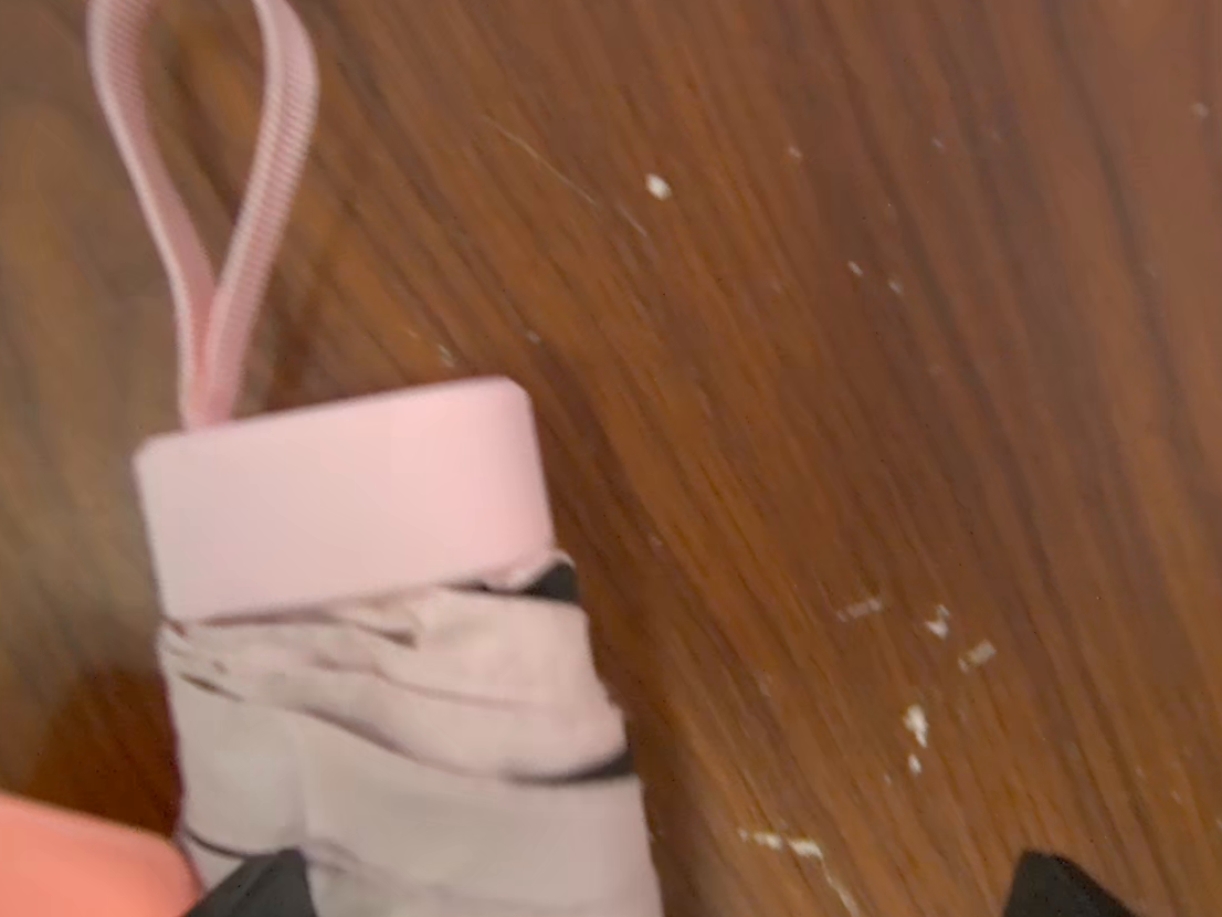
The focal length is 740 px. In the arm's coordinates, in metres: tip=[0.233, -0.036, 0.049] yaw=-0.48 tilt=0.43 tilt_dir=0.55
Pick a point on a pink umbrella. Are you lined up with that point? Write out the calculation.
Pink umbrella: at (406, 763)
Spot straight below the gripper: (640, 866)
Offset right in the image: about -0.027 m
Offset up in the image: about 0.020 m
Image right, in the arm's axes = (cos(yaw), sin(yaw)) = (cos(-0.48), sin(-0.48)) = (0.887, -0.462)
Image up, in the arm's axes = (-sin(yaw), cos(yaw)) = (0.462, 0.887)
Move = offset right * image right + offset up * image up = -0.027 * (0.887, -0.462) + 0.020 * (0.462, 0.887) = (-0.015, 0.030) m
Target = tip + move = (0.233, -0.036) + (-0.015, 0.030) = (0.218, -0.006) m
Distance to move = sqrt((-0.015)^2 + 0.030^2) = 0.034 m
Lined up (within 0.02 m)? 0.034 >= 0.02, so no
